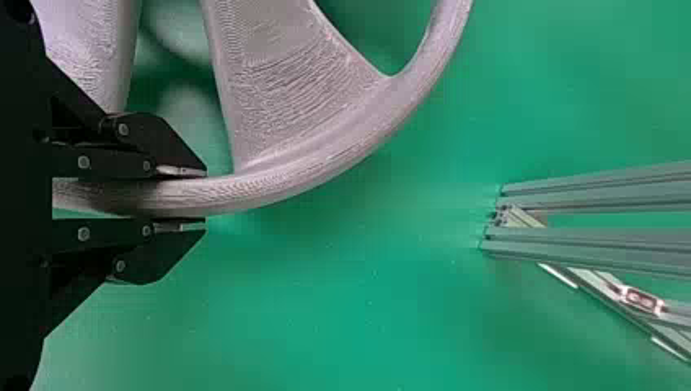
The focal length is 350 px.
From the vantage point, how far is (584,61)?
35.8 cm

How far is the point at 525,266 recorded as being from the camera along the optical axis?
0.308 meters

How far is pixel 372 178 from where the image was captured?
0.846 ft

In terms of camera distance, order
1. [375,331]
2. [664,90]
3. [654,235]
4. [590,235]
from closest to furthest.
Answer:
[654,235] < [590,235] < [375,331] < [664,90]

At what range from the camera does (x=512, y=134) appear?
312mm

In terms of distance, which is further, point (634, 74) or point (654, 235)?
point (634, 74)

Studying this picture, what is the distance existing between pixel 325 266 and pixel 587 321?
272 millimetres

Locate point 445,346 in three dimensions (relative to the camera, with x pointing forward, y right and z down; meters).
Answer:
(0.272, 0.076, 0.114)

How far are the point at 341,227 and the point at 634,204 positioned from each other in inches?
7.03

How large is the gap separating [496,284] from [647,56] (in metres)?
0.342

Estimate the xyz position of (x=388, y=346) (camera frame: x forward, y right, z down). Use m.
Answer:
(0.253, 0.030, 0.106)

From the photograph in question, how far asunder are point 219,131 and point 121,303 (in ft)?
0.376

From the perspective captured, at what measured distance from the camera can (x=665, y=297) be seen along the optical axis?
1.252ft

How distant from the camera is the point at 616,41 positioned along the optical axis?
383mm

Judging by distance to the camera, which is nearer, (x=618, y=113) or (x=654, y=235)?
(x=654, y=235)

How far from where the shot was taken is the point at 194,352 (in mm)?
206

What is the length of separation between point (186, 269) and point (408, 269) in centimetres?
15.2

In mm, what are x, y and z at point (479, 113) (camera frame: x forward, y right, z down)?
(300, 114, -73)

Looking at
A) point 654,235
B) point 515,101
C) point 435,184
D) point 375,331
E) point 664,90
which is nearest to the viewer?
point 654,235

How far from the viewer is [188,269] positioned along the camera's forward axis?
0.683 feet

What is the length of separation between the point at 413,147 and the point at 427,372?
0.171 m

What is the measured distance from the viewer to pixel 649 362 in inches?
14.33

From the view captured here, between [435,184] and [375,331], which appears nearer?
[375,331]
